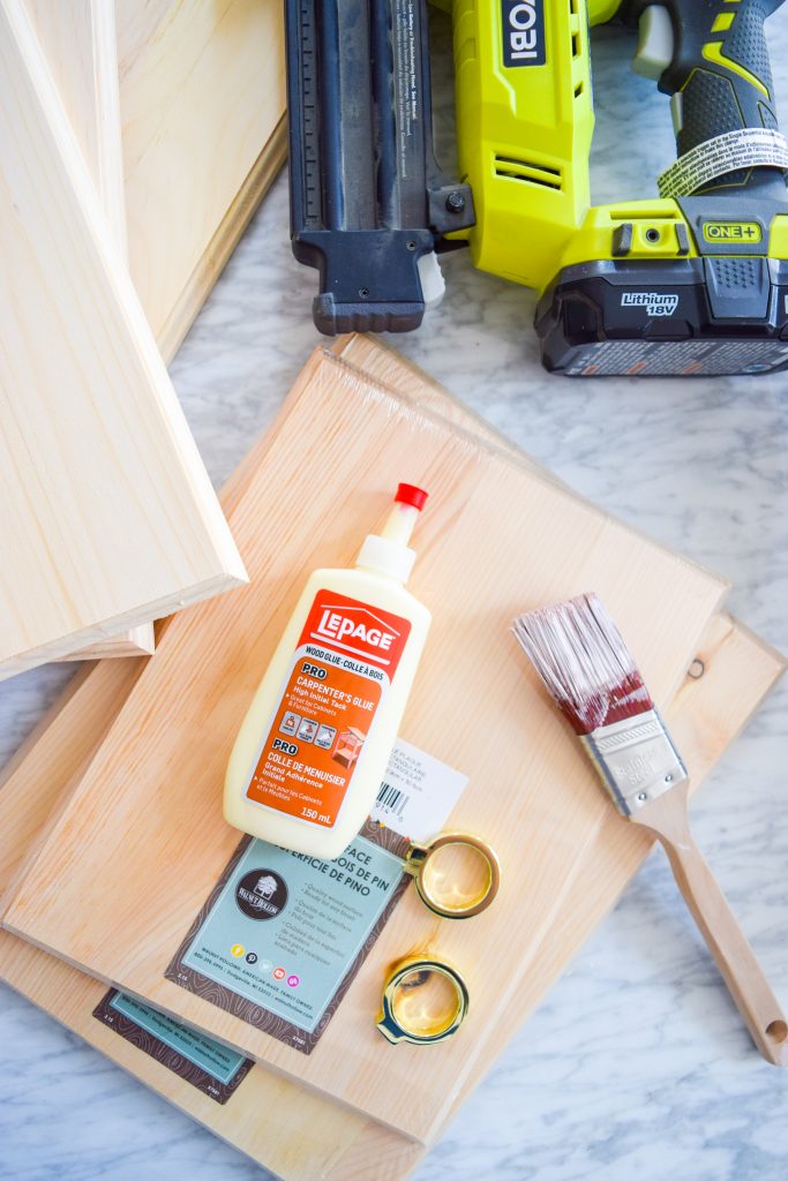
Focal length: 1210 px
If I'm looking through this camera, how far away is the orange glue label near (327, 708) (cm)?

53.6 centimetres

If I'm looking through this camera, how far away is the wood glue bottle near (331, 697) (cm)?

53.6 centimetres

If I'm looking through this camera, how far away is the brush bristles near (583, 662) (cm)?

56.3 centimetres

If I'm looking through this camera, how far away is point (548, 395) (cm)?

64.3 centimetres

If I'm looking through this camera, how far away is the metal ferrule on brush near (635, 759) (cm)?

56.5 centimetres

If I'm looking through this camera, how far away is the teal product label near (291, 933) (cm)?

56.1 centimetres

